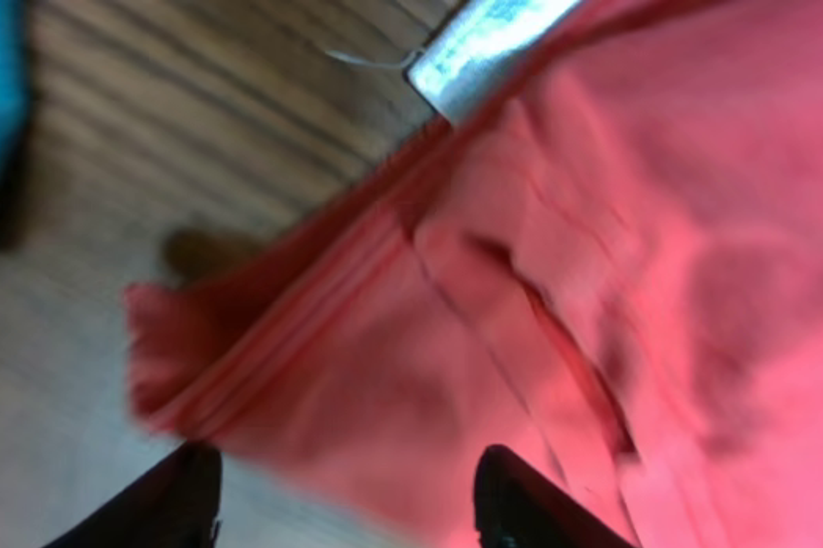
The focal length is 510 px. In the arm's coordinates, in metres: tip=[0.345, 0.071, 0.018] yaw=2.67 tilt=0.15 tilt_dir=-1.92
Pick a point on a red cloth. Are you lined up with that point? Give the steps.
Red cloth: pixel (564, 297)
Where the gripper would land: (350, 394)
Gap right in the image ≈ 0.048 m
Gap up in the image ≈ 0.025 m
Image right, in the arm's axes = (cos(yaw), sin(yaw)) = (cos(2.67), sin(2.67)) = (-0.891, 0.454)
Image up, in the arm's axes = (-sin(yaw), cos(yaw)) = (-0.454, -0.891)
Move = gap right × image right + gap up × image up = 0.048 × (-0.891, 0.454) + 0.025 × (-0.454, -0.891) = (-0.054, 0.000) m
New position = tip + move = (0.345, 0.071) + (-0.054, 0.000) = (0.291, 0.071) m
Distance to move = √((-0.054)² + 0.000²) = 0.054 m
Lined up (within 0.02 m)? 0.054 ≥ 0.02, so no
